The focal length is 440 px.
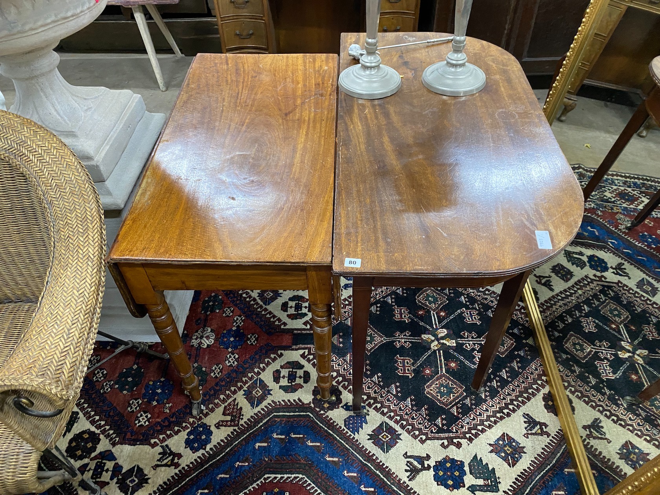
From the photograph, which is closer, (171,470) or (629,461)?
(629,461)

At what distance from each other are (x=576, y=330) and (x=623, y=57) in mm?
1616

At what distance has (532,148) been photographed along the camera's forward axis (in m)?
1.02

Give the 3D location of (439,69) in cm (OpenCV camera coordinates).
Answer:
(30, -50, 122)

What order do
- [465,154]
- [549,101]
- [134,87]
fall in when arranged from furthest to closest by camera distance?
[134,87] → [549,101] → [465,154]

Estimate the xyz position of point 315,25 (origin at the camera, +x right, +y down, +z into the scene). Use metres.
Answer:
(-0.09, -1.41, 2.77)

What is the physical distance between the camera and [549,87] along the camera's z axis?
272cm

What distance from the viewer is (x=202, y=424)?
1.34m

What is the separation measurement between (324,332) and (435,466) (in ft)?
1.78

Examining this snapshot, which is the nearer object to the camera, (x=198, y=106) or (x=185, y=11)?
(x=198, y=106)

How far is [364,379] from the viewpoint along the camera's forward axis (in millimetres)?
1429

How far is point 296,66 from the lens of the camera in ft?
4.41

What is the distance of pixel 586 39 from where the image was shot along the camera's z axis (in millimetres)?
1456

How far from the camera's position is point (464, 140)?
106 centimetres

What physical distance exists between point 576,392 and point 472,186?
2.74ft

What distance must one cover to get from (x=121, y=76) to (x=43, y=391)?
280 centimetres

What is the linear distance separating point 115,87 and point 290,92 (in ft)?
6.98

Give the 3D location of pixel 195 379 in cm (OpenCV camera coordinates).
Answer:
(-40, 39, 129)

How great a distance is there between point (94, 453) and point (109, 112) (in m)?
1.02

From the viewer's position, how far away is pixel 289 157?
1068mm

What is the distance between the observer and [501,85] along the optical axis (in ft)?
3.97

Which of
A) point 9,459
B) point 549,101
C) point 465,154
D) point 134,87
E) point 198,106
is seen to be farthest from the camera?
point 134,87
